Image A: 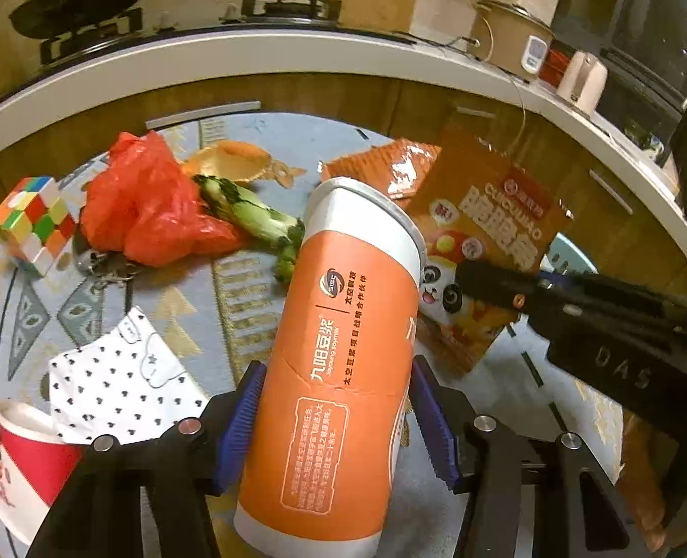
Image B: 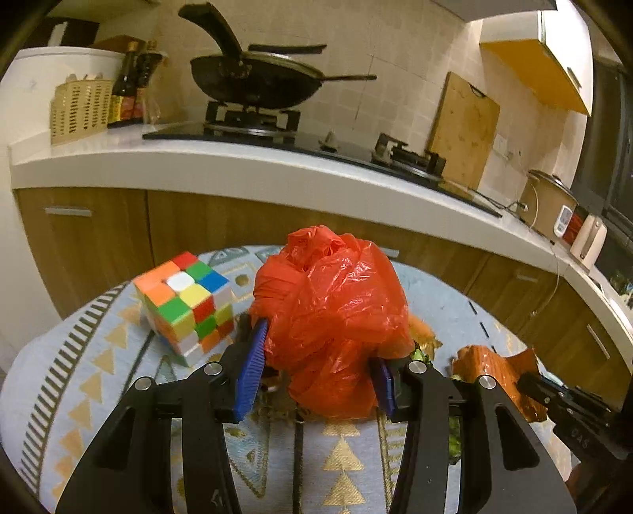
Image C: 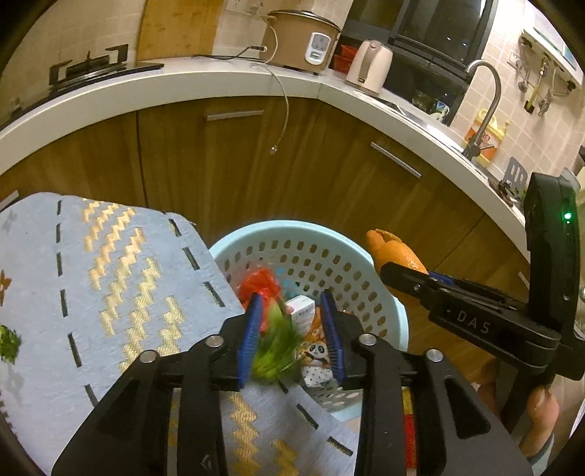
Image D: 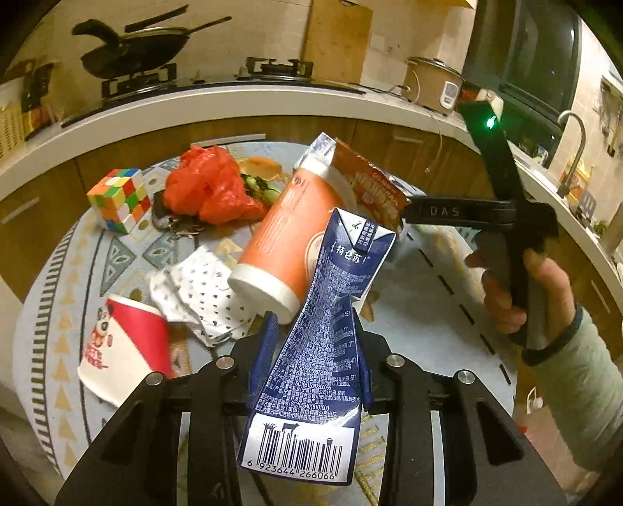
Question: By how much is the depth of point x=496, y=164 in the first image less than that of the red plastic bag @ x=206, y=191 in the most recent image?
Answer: 8.2 cm

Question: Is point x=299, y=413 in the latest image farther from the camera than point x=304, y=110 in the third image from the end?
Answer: no

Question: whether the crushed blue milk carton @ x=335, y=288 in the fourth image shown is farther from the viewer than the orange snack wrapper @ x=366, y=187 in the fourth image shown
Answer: no

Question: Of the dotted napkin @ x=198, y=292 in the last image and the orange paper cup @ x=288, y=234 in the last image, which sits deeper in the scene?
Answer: the dotted napkin

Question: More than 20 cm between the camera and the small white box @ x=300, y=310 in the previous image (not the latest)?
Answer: yes

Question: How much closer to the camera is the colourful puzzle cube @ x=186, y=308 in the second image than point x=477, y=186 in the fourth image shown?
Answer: 52.7 cm

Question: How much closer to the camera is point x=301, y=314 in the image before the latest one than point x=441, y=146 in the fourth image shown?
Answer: 31.3 cm

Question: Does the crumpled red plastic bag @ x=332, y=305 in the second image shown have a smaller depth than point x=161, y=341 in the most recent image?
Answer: yes

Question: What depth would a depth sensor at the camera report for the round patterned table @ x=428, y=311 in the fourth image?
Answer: 20.6 cm

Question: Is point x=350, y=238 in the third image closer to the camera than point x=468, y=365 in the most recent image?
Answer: no

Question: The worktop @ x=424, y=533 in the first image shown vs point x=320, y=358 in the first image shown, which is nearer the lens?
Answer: point x=320, y=358 in the first image shown

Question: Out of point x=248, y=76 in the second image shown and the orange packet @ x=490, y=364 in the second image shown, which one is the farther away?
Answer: point x=248, y=76 in the second image shown

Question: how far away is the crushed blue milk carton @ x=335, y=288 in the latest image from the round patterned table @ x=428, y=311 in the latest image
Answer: 12.9 cm

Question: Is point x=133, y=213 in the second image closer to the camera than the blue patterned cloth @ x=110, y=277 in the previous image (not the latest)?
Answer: no

